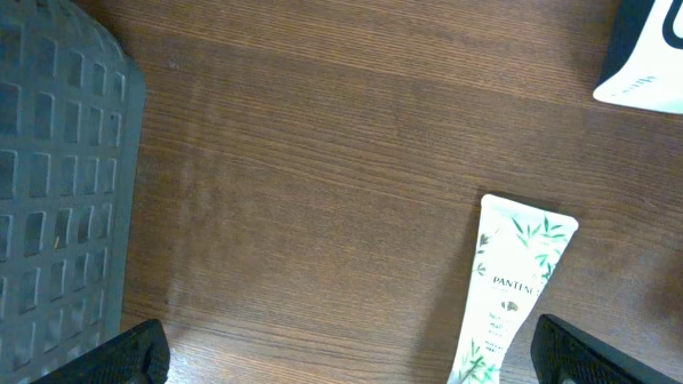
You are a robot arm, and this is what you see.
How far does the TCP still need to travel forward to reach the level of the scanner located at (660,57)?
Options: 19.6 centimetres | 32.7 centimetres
19.6 centimetres
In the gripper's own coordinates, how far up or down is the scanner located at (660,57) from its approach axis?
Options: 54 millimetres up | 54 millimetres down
54 millimetres up
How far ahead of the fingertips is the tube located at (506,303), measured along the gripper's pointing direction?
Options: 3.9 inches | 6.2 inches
6.2 inches
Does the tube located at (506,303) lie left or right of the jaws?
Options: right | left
right
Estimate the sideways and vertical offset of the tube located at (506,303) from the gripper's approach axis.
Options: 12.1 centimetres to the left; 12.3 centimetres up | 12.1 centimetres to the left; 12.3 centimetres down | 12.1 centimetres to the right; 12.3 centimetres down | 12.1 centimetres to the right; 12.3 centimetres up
12.1 centimetres to the right; 12.3 centimetres down
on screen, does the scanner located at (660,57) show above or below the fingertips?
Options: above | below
above
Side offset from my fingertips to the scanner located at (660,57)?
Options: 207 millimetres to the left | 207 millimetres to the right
207 millimetres to the right
